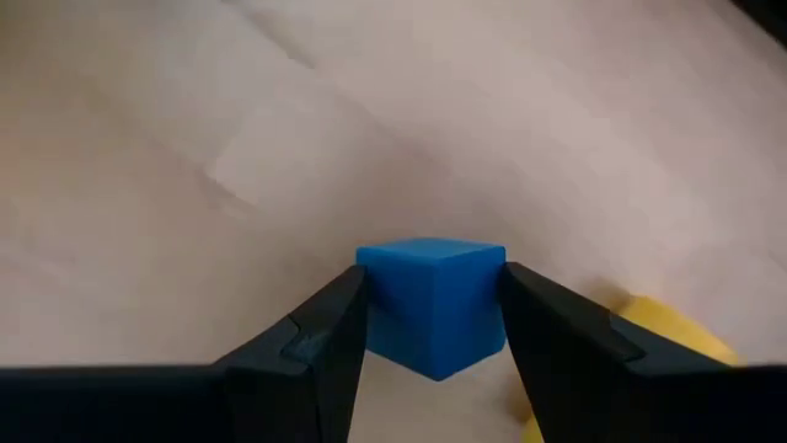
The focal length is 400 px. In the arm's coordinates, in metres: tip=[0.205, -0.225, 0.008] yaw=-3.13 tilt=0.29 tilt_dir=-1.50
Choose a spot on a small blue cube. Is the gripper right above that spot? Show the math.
Small blue cube: pixel (435, 315)
Going straight down, the gripper lands at: (431, 289)
Gap right in the picture ≈ 0.000 m
Gap up in the picture ≈ -0.003 m
Picture right, in the arm's axes = (cos(yaw), sin(yaw)) = (cos(-3.13), sin(-3.13)) = (-1.000, -0.012)
Picture up, in the arm's axes = (-sin(yaw), cos(yaw)) = (0.012, -1.000)
Move = gap right * picture right + gap up * picture up = 0.000 * (-1.000, -0.012) + (-0.003) * (0.012, -1.000) = (0.000, 0.003) m
Target = tip + move = (0.205, -0.225) + (0.000, 0.003) = (0.205, -0.222) m
Length of the move = sqrt(0.000^2 + 0.003^2) = 0.003 m
Lined up (within 0.02 m)? 0.003 < 0.02, so yes
